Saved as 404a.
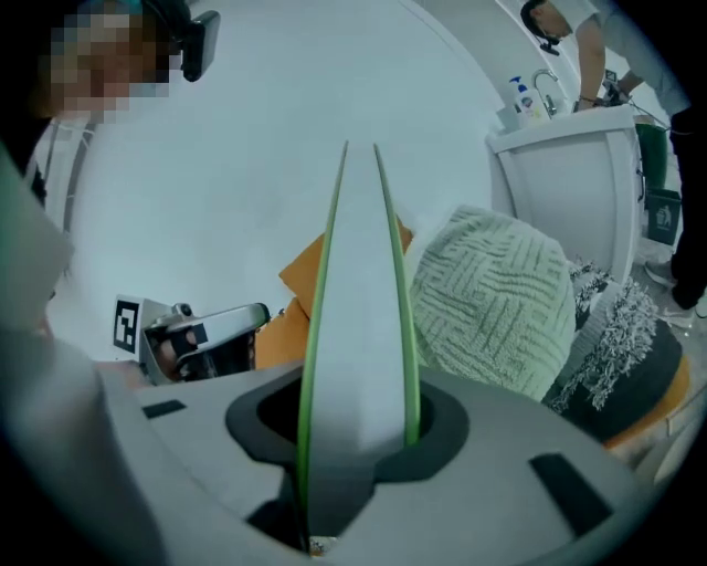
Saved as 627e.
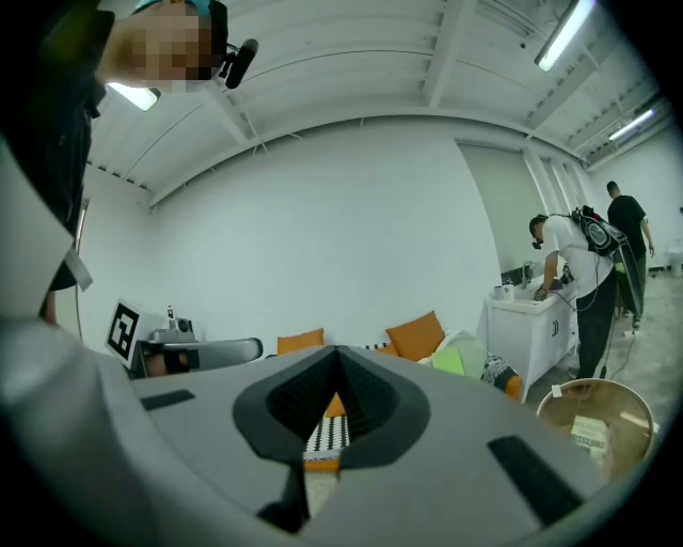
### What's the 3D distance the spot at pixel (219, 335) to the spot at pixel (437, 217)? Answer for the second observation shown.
230.1 cm

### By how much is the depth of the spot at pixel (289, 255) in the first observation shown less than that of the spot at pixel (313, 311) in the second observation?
69.8 cm

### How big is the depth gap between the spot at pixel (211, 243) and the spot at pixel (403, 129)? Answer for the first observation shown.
9.2 cm

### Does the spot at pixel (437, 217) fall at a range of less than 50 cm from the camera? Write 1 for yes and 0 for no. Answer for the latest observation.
0

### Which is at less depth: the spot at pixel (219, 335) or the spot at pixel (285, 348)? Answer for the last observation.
The spot at pixel (285, 348)

